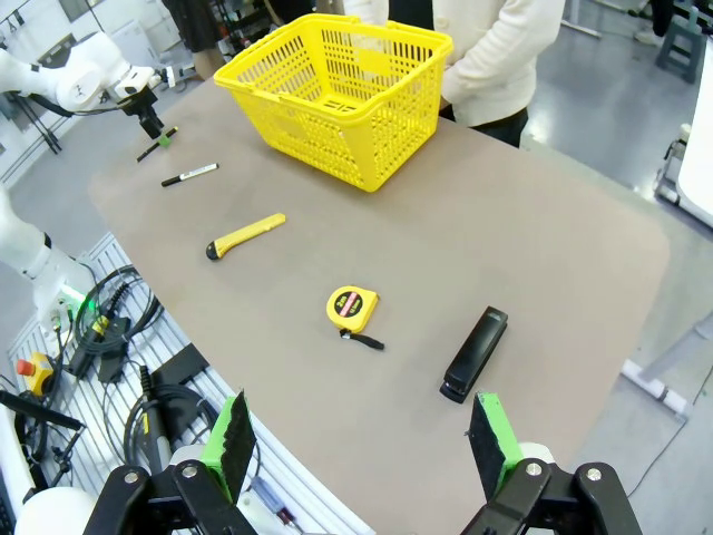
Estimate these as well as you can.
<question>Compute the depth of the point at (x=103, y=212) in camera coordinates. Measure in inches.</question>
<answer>31.5 inches.</answer>
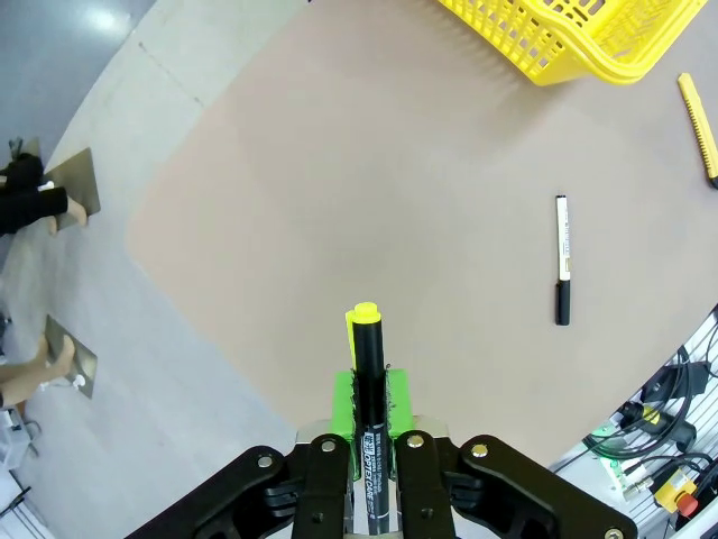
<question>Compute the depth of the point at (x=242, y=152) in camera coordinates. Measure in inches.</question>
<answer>16.5 inches.</answer>
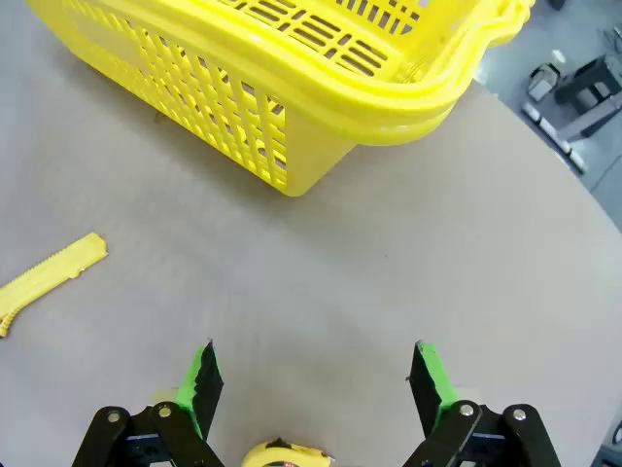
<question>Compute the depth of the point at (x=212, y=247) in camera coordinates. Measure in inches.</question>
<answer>9.8 inches.</answer>
